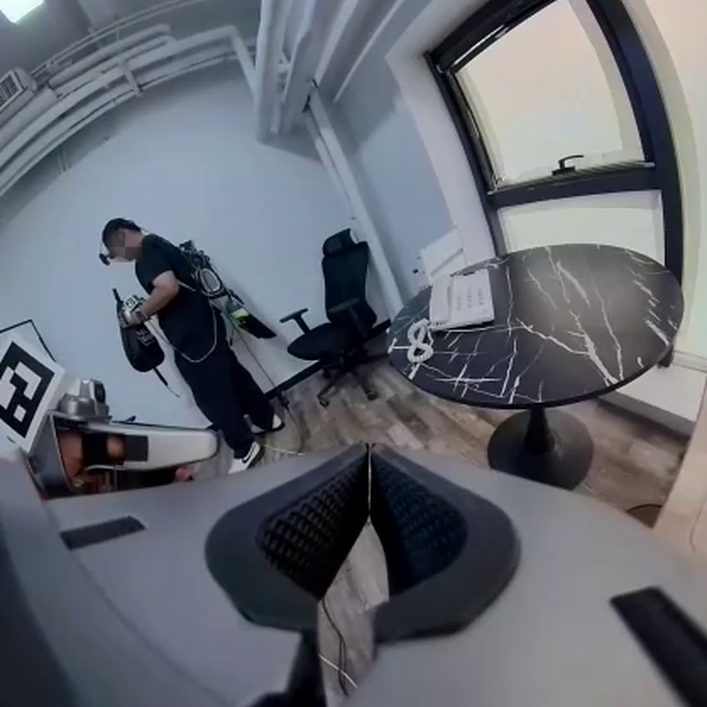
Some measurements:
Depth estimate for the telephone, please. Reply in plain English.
It's roughly 65.7 cm from the lens.
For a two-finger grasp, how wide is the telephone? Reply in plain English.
Around 16.0 cm across.
